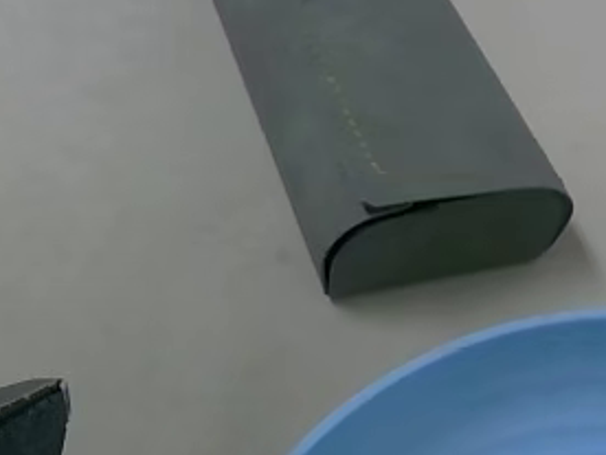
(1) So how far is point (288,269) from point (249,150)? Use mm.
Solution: 33 mm
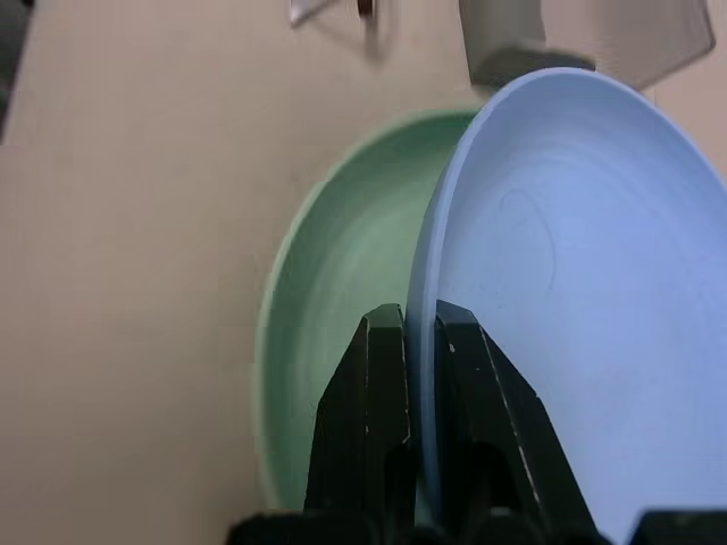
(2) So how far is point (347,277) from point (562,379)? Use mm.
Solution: 69 mm
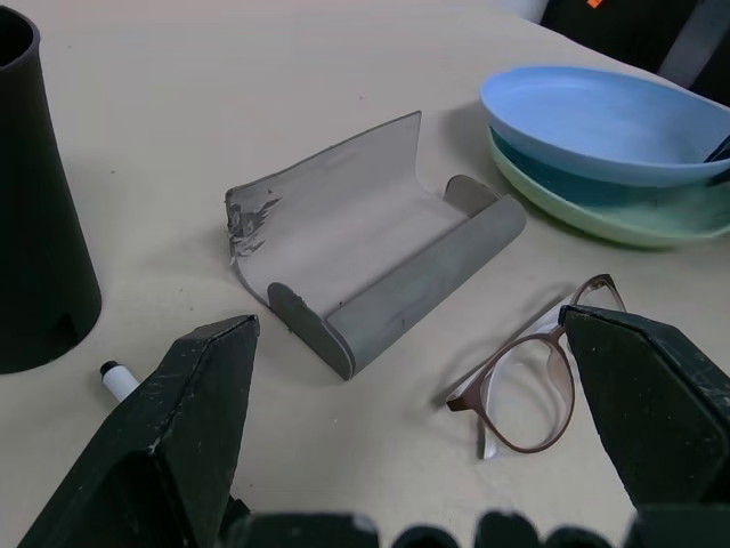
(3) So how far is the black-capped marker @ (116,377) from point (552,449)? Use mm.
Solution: 176 mm
